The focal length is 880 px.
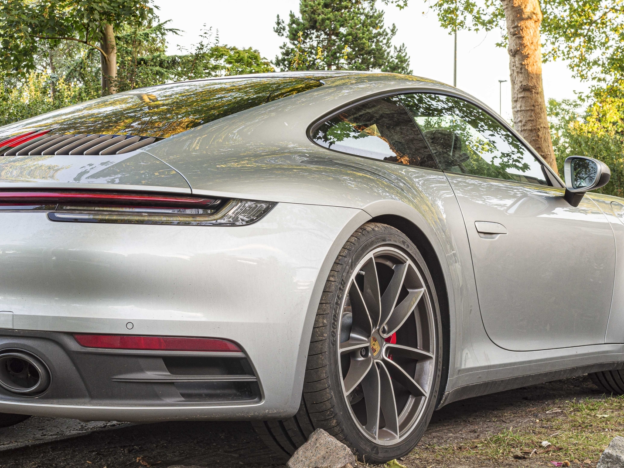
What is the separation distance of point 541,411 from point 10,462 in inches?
97.3

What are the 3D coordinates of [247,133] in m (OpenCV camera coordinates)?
(-0.22, -0.35, 3.01)

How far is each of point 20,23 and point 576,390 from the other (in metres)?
7.82

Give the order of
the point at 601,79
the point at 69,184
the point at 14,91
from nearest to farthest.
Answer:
the point at 69,184
the point at 14,91
the point at 601,79

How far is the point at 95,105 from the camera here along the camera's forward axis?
3.65 m

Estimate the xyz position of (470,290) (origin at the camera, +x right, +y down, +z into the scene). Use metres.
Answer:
(0.62, 0.22, 3.49)

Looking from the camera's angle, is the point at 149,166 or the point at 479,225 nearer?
the point at 149,166

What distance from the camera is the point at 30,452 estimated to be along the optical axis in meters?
3.57

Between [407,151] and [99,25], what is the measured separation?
7528 mm

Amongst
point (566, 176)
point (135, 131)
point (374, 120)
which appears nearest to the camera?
point (135, 131)

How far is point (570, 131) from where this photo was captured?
4578 cm

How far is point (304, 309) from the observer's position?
2.73 m

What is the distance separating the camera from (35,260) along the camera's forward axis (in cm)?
245

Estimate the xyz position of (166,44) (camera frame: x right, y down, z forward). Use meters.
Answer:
(-2.26, -2.94, 13.53)

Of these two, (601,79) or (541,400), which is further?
(601,79)

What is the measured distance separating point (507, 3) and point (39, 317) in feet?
33.0

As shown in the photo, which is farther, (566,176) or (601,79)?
(601,79)

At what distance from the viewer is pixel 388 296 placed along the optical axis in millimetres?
3177

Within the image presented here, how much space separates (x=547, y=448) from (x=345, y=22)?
5034 centimetres

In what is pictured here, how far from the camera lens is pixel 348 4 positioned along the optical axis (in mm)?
52125

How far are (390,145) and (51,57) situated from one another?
5096 cm

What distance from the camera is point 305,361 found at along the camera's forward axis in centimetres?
275

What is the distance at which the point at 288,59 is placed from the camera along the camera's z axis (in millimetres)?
47126
